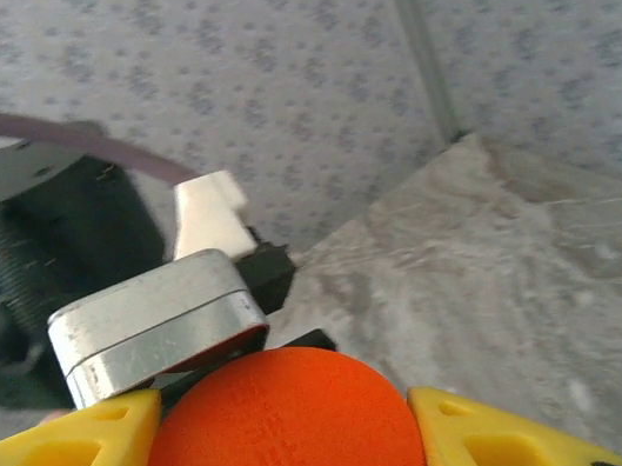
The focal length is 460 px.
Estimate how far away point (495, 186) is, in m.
0.669
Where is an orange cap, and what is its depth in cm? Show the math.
Pixel: (289, 433)
Edge pixels: (158, 434), (419, 434)
Apparent size = 419 - 158 = 261 px
True size ≈ 4.1 cm
Distance from the camera = focal length · true size / apparent size = 460 · 4.1 / 261 = 7.2 cm
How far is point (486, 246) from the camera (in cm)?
59.4
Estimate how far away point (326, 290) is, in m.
0.683
